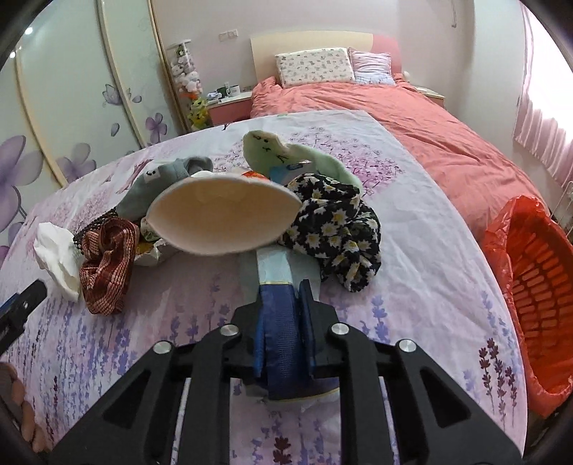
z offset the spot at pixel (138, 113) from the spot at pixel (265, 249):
111 centimetres
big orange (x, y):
not found
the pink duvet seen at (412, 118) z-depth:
101 centimetres
